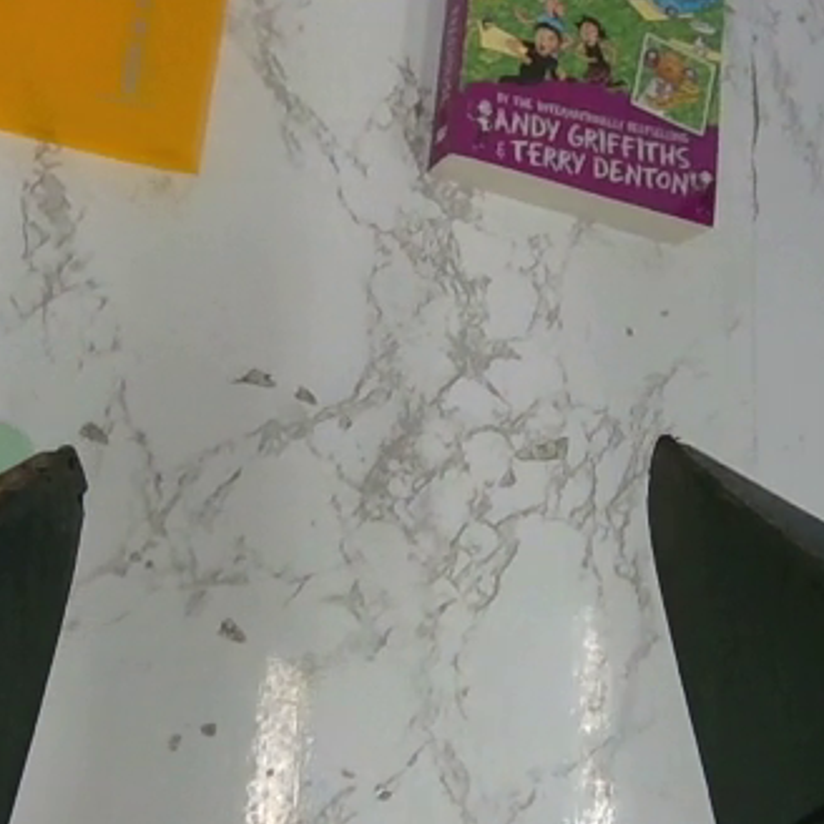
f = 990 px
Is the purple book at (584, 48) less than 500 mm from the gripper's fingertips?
Yes.

